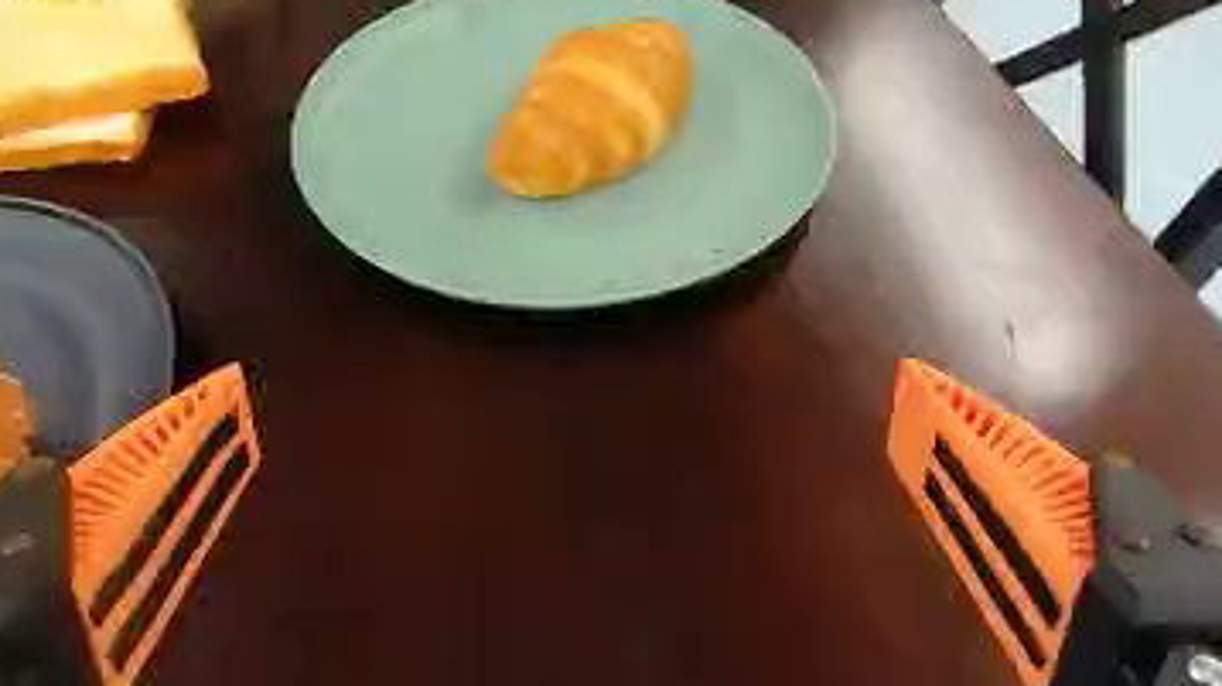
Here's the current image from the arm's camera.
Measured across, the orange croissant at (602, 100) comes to 7 cm.
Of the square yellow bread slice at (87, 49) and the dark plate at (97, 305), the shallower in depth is the dark plate.
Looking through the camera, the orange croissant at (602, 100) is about 36 cm away.
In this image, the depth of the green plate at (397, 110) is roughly 40 cm.
